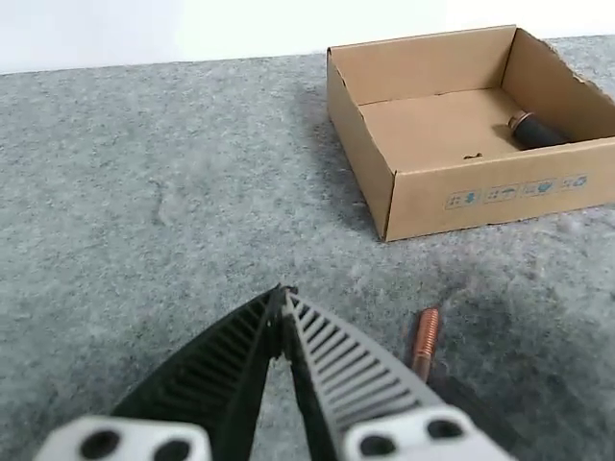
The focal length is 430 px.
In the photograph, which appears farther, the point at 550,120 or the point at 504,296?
the point at 550,120

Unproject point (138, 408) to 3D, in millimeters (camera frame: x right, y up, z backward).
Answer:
(-32, -34, -82)

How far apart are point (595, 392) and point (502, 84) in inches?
10.21

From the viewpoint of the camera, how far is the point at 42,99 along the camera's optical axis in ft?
1.267

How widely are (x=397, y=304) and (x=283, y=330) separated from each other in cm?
11.6

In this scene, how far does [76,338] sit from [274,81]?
0.268 metres

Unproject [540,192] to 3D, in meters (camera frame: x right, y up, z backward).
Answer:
(0.129, 0.022, -0.242)

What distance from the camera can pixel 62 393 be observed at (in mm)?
199

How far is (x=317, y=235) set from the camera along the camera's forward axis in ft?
0.846

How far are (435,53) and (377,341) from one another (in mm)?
231

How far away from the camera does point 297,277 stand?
238mm

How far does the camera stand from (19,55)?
0.411 m

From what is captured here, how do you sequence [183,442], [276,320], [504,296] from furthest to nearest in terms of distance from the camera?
1. [504,296]
2. [276,320]
3. [183,442]

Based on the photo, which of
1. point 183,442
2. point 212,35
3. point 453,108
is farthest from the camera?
point 212,35

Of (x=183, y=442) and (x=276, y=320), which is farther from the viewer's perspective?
(x=276, y=320)

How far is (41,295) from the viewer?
0.237m

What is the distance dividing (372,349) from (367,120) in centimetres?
26.3

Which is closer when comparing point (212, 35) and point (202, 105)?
point (202, 105)

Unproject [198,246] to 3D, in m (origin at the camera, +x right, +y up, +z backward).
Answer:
(-0.065, -0.009, -0.257)

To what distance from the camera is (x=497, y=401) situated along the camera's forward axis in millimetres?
188

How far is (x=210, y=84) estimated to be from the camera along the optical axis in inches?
15.35

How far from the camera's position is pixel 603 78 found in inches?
14.42

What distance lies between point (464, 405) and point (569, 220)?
5.59 inches
